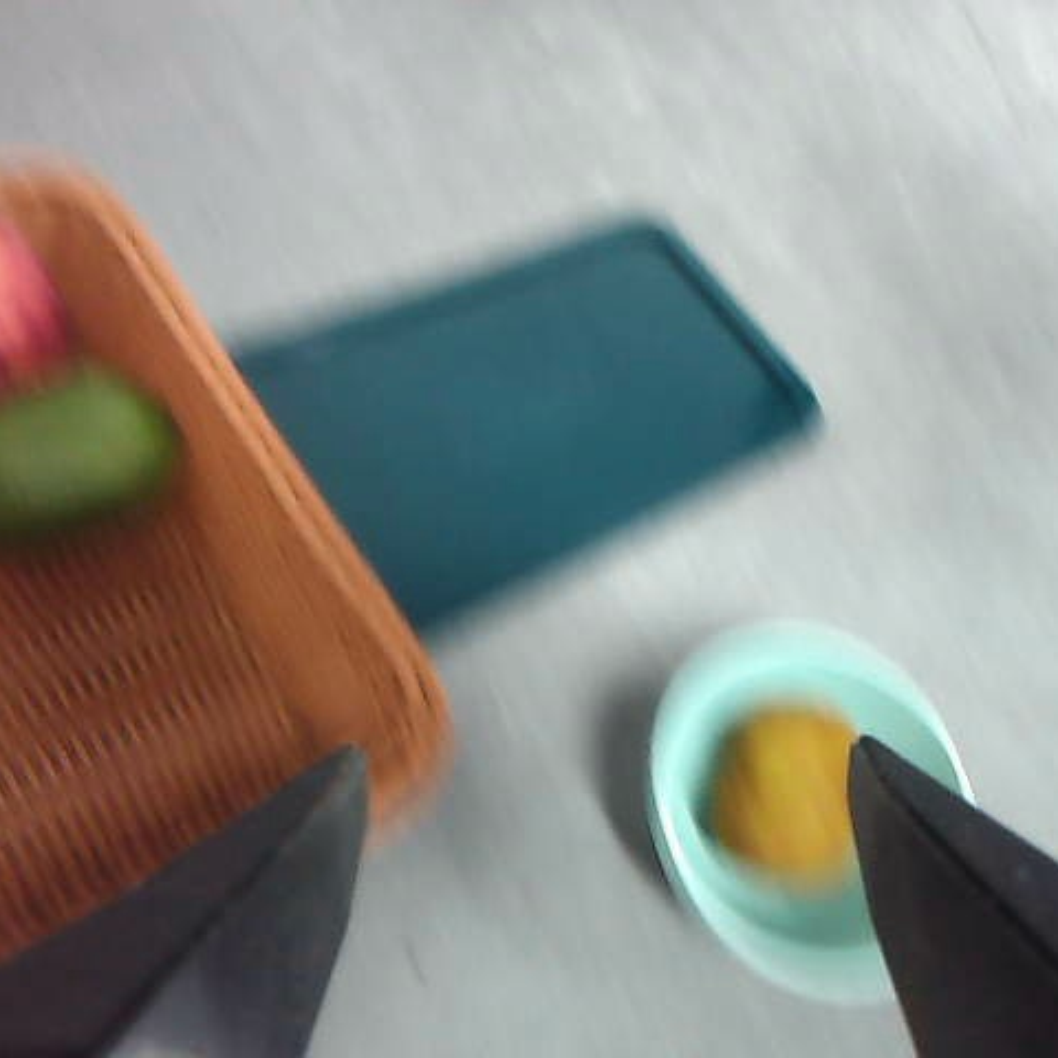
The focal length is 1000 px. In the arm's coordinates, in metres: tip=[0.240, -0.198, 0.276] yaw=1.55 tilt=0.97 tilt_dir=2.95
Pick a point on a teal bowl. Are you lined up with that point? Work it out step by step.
Teal bowl: pixel (807, 942)
Where the gripper would land if lowered straight down: (435, 1044)
Error right in the image ≈ 0.127 m
Error up in the image ≈ 0.034 m
Image right, in the arm's axes = (cos(yaw), sin(yaw)) = (cos(1.55), sin(1.55)) = (0.021, 1.000)
Image up, in the arm's axes = (-sin(yaw), cos(yaw)) = (-1.000, 0.021)
Move = error right · image right + error up · image up = 0.127 · (0.021, 1.000) + 0.034 · (-1.000, 0.021) = (-0.031, 0.128) m
New position = tip + move = (0.240, -0.198) + (-0.031, 0.128) = (0.209, -0.070) m
Distance to move = √((-0.031)² + 0.128²) = 0.132 m
Lined up (within 0.02 m)? 0.132 ≥ 0.02, so no
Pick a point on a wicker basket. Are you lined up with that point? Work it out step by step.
Wicker basket: pixel (102, 693)
Where the gripper would land if lowered straight down: (435, 1044)
Error right in the image ≈ -0.123 m
Error up in the image ≈ 0.101 m
Image right, in the arm's axes = (cos(yaw), sin(yaw)) = (cos(1.55), sin(1.55)) = (0.021, 1.000)
Image up, in the arm's axes = (-sin(yaw), cos(yaw)) = (-1.000, 0.021)
Move = error right · image right + error up · image up = -0.123 · (0.021, 1.000) + 0.101 · (-1.000, 0.021) = (-0.104, -0.121) m
New position = tip + move = (0.240, -0.198) + (-0.104, -0.121) = (0.136, -0.319) m
Distance to move = √((-0.104)² + (-0.121)²) = 0.160 m
Lined up (within 0.02 m)? 0.160 ≥ 0.02, so no
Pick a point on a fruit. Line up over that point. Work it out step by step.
Fruit: pixel (69, 452)
Where the gripper would land if lowered straight down: (435, 1044)
Error right in the image ≈ -0.140 m
Error up in the image ≈ 0.162 m
Image right, in the arm's axes = (cos(yaw), sin(yaw)) = (cos(1.55), sin(1.55)) = (0.021, 1.000)
Image up, in the arm's axes = (-sin(yaw), cos(yaw)) = (-1.000, 0.021)
Move = error right · image right + error up · image up = -0.140 · (0.021, 1.000) + 0.162 · (-1.000, 0.021) = (-0.165, -0.137) m
New position = tip + move = (0.240, -0.198) + (-0.165, -0.137) = (0.075, -0.335) m
Distance to move = √((-0.165)² + (-0.137)²) = 0.214 m
Lined up before moving (within 0.02 m)? 0.214 ≥ 0.02, so no
